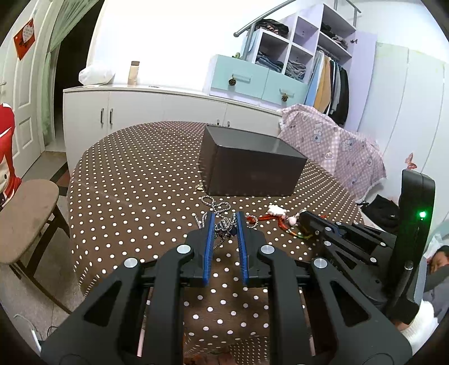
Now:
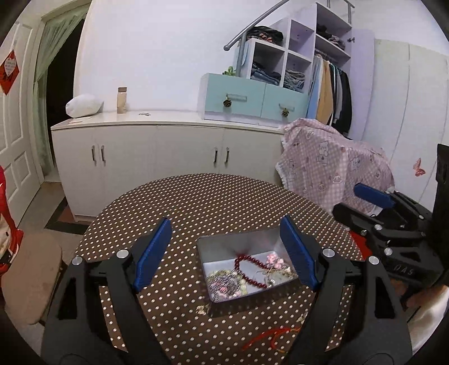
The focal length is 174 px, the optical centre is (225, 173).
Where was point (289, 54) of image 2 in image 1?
[293, 46]
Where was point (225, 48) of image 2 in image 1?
[235, 35]
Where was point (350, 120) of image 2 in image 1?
[346, 113]
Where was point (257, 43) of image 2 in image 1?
[264, 34]
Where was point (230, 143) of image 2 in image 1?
[232, 117]
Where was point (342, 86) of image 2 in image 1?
[341, 81]
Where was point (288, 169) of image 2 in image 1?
hidden
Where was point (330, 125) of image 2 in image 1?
[326, 114]
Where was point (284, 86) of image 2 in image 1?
[285, 74]
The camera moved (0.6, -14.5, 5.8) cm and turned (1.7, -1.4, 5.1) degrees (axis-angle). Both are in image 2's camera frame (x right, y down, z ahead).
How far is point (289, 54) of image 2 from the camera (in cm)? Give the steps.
In image 1: (293, 46)
Lens distortion: too large to triangulate
Estimated depth ≈ 93.7 cm
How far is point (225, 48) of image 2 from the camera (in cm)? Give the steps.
In image 1: (235, 35)
Lens distortion: too large to triangulate
Estimated depth ≈ 85.9 cm
